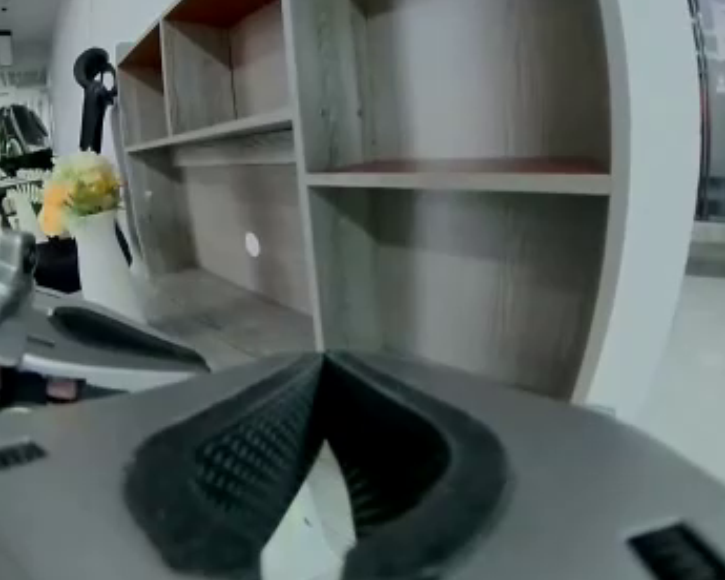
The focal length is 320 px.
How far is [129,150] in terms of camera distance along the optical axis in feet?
1.814

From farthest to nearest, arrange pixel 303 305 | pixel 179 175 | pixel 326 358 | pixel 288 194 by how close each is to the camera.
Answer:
1. pixel 179 175
2. pixel 303 305
3. pixel 288 194
4. pixel 326 358

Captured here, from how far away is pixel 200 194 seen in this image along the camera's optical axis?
0.664 metres

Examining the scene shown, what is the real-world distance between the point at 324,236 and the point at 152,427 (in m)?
0.276

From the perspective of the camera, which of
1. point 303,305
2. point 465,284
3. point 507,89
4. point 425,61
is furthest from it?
point 303,305

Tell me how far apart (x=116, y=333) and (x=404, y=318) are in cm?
35.4

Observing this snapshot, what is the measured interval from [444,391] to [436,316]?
0.344 m

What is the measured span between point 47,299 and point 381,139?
0.358 metres

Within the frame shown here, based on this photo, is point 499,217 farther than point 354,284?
No

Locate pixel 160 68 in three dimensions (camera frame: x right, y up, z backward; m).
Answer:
(-0.490, 0.513, -0.546)

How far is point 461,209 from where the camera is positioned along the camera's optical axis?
342 mm

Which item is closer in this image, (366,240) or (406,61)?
(406,61)

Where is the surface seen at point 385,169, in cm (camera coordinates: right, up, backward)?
(2.2, 10.3, -26.3)

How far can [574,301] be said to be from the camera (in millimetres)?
313

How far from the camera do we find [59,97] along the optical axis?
185.1 cm

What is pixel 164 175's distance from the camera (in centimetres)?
67.9

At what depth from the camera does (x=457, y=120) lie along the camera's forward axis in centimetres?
30.0

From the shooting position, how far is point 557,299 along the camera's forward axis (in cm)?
32.3

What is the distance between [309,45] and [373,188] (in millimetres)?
185

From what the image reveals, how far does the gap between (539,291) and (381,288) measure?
200 millimetres

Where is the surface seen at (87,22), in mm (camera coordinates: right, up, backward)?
(-1488, 1342, -917)

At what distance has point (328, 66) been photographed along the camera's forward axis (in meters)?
0.265

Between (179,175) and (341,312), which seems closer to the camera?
(341,312)
